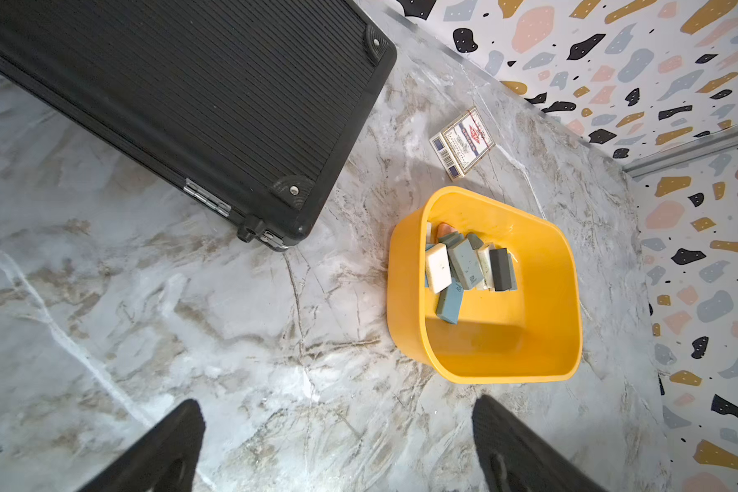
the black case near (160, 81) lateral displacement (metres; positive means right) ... -0.11
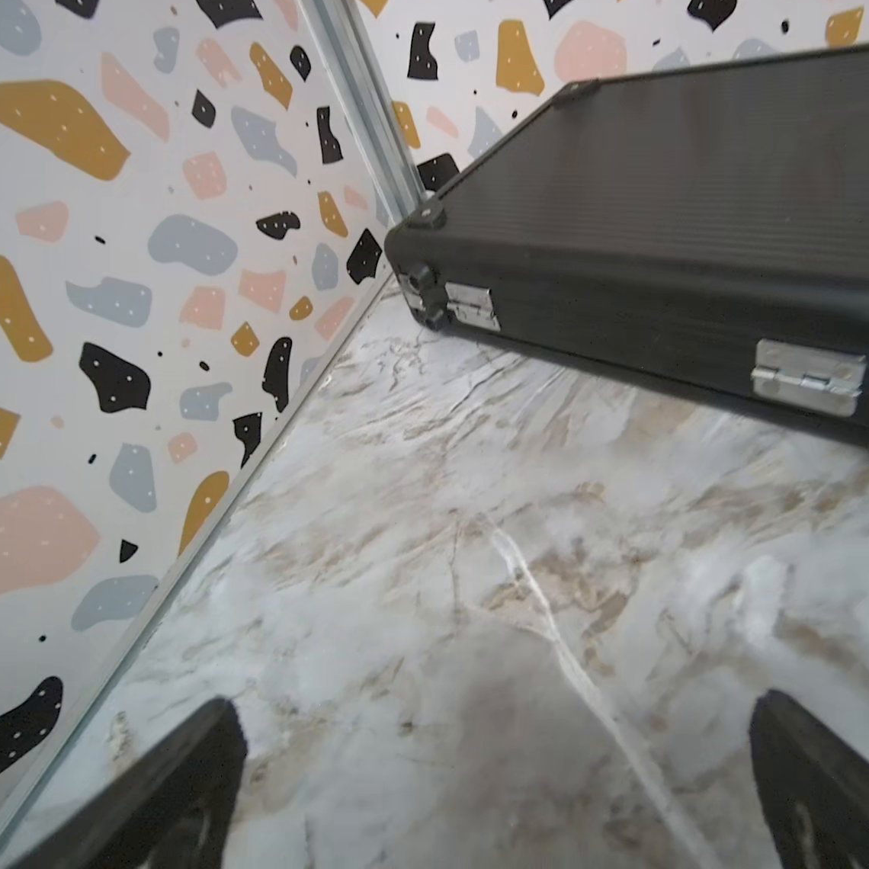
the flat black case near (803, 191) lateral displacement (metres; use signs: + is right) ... +0.12
